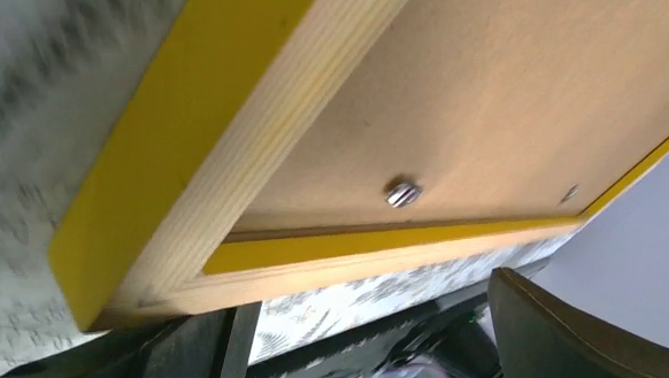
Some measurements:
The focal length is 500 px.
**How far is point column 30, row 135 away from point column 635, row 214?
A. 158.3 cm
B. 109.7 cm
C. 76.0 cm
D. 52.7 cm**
C.

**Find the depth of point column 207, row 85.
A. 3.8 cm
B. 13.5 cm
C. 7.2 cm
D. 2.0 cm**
C.

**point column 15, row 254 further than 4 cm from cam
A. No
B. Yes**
B.

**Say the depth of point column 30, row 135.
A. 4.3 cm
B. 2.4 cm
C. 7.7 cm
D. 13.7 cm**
C.

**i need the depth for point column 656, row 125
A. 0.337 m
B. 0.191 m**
A.

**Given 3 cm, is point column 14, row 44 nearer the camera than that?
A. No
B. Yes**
A.

